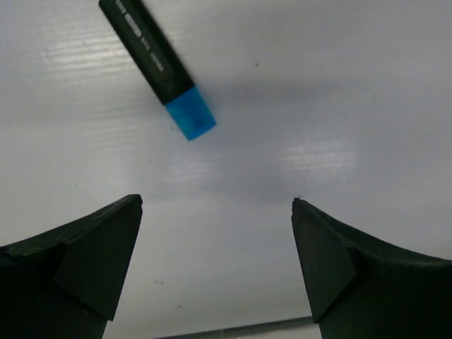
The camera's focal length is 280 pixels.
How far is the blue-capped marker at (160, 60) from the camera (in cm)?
18.7
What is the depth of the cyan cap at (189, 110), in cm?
19.7
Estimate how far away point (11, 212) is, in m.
0.229
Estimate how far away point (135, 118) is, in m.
0.207
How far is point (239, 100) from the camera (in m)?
0.209
